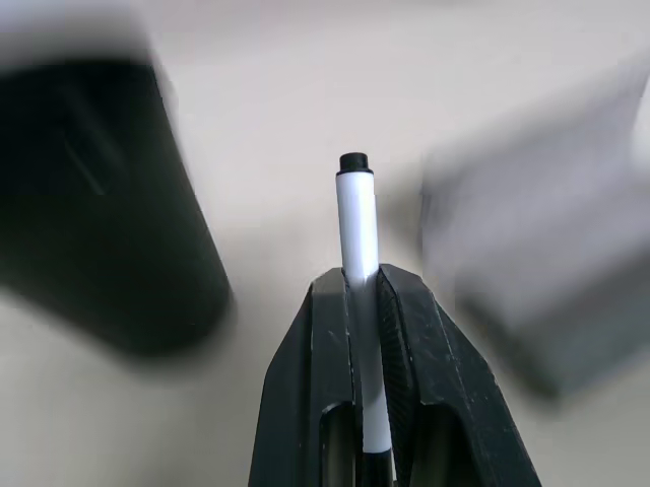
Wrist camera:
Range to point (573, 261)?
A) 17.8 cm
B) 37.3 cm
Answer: A)
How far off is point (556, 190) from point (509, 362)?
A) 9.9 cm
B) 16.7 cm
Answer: A)
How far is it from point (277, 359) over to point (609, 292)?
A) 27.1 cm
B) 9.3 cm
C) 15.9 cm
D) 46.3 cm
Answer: C)
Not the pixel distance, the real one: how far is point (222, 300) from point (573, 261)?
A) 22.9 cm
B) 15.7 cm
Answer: B)
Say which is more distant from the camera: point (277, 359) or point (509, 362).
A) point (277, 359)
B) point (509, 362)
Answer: B)
